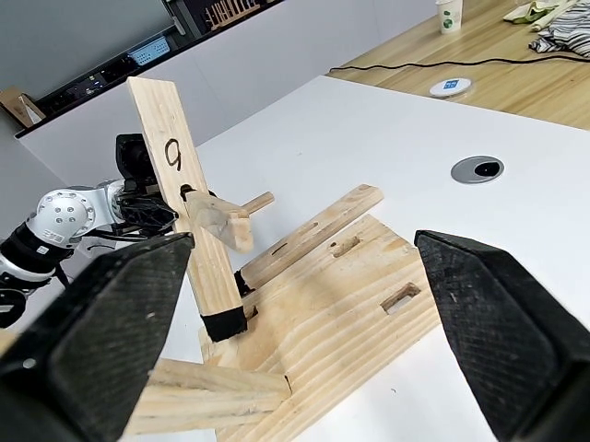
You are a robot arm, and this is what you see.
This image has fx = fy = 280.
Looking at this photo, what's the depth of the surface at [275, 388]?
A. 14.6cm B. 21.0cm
B. 21.0cm
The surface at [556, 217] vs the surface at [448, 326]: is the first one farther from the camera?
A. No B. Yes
B. Yes
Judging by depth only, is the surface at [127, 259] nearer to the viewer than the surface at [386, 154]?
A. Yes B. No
A. Yes
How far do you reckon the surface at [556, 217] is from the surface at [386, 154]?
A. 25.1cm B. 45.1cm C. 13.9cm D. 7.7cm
A. 25.1cm
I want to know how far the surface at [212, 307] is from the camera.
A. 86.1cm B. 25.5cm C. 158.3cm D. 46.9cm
B. 25.5cm
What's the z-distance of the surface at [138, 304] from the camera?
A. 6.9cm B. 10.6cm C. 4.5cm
A. 6.9cm
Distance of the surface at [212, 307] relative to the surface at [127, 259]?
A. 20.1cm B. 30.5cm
A. 20.1cm
